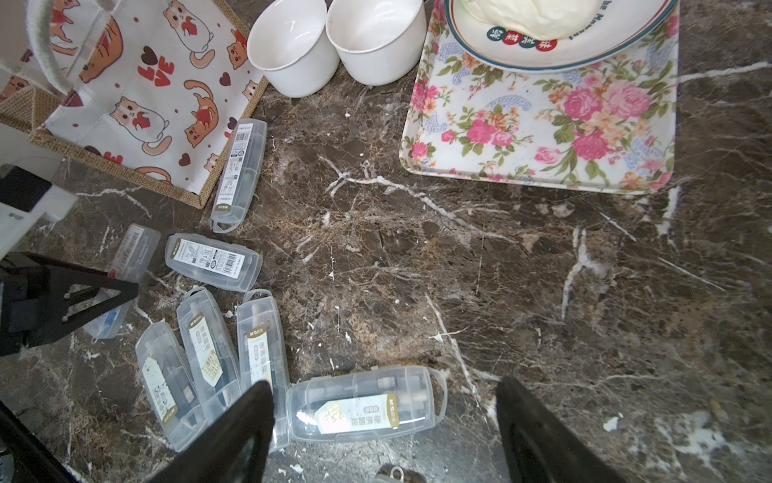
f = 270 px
Would shoving the labelled case at (207, 343) rightward bring it closer to the middle of the picture? yes
Which way should I slide the crop box to centre the bag at (167, 83), right or left? left
